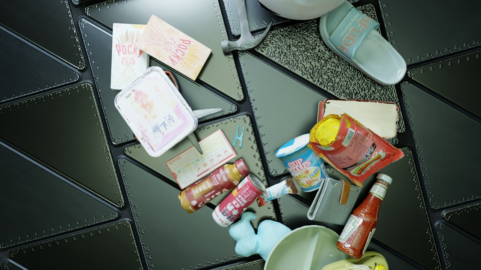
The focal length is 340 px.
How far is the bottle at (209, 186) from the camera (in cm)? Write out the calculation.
Opposite edges: (181, 205), (246, 164)
Real size ≈ 18.2 cm
Size in pixels = √((246 - 181)² + (205 - 164)²) = 77 px
Distance from the camera = focal length · real size / size in pixels = 340 · 18.2 / 77 = 80.4 cm
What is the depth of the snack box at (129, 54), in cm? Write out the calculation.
Opposite edges: (124, 23), (122, 89)
Real size ≈ 15.9 cm
Size in pixels = √((124 - 122)² + (89 - 23)²) = 66 px
Distance from the camera = focal length · real size / size in pixels = 340 · 15.9 / 66 = 81.9 cm
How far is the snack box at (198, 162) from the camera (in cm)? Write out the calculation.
Opposite edges: (173, 176), (229, 141)
Real size ≈ 15.8 cm
Size in pixels = √((229 - 173)² + (176 - 141)²) = 66 px
Distance from the camera = focal length · real size / size in pixels = 340 · 15.8 / 66 = 81.4 cm
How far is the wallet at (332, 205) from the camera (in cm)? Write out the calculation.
Opposite edges: (343, 181), (324, 222)
Real size ≈ 10.4 cm
Size in pixels = √((343 - 324)² + (222 - 181)²) = 45 px
Distance from the camera = focal length · real size / size in pixels = 340 · 10.4 / 45 = 78.6 cm
